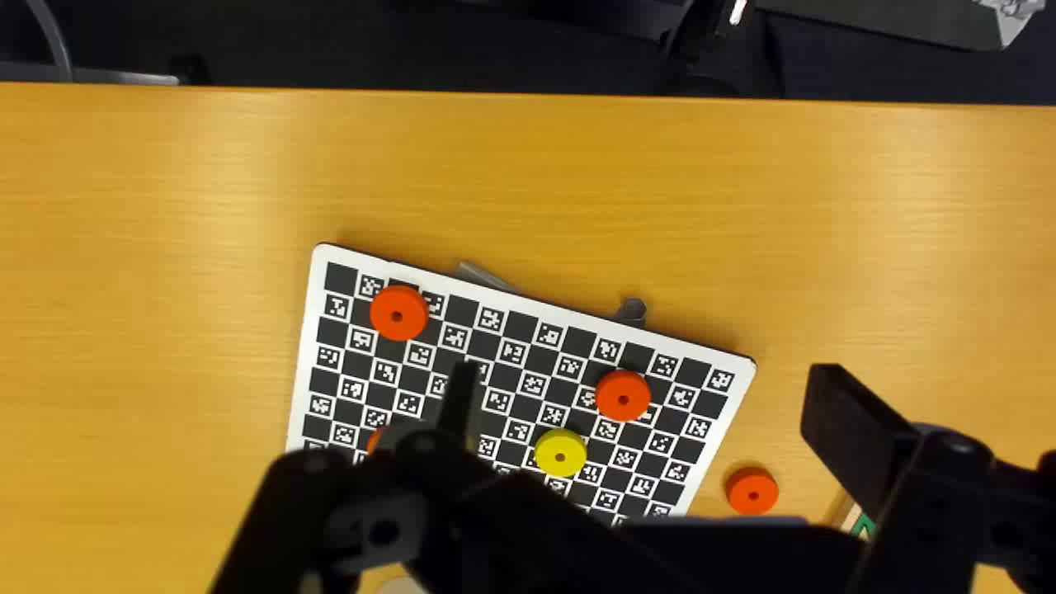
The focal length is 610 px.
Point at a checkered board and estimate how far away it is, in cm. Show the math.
Location: (544, 347)
Opposite edges: (300, 344), (713, 453)
Span in the image = √((713 − 300)² + (453 − 344)²) = 427 px
Actual span ≈ 29.8 cm
Distance = focal length × actual span ÷ span in the image = 610 × 29.8 ÷ 427 = 42.6 cm
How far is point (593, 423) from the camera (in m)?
0.43
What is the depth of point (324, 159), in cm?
38.4
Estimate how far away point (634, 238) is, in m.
0.40
